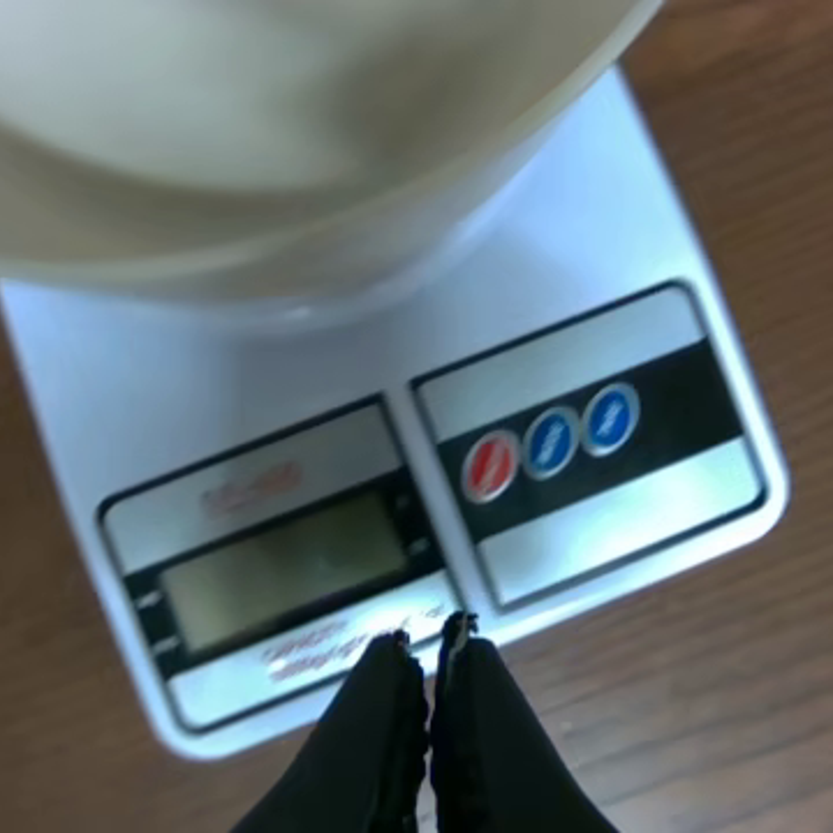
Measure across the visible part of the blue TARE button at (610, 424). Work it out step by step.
Physical size ≈ 1.5 cm
Opposite edges: (610, 385), (610, 452)
Size in pixels = 452 - 385 = 67 px
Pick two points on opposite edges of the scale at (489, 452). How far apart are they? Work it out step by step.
Physical size ≈ 14.9 cm
Opposite edges: (76, 533), (718, 293)
Size in pixels = sqrt((718 - 76)^2 + (533 - 293)^2) = 685 px
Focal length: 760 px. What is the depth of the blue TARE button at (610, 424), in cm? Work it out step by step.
Depth = focal length * physical size / size in pixels = 760 * 1.5 / 67 = 17.0 cm
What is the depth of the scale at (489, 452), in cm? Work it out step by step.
Depth = focal length * physical size / size in pixels = 760 * 14.9 / 685 = 16.5 cm
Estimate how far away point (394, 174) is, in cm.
15.0
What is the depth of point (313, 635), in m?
0.162
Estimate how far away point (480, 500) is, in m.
0.165
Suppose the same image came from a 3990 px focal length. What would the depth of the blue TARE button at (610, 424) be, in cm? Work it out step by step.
Depth = focal length * physical size / size in pixels = 3990 * 1.5 / 67 = 89.3 cm
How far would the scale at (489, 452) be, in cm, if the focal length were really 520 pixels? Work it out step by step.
Depth = focal length * physical size / size in pixels = 520 * 14.9 / 685 = 11.3 cm
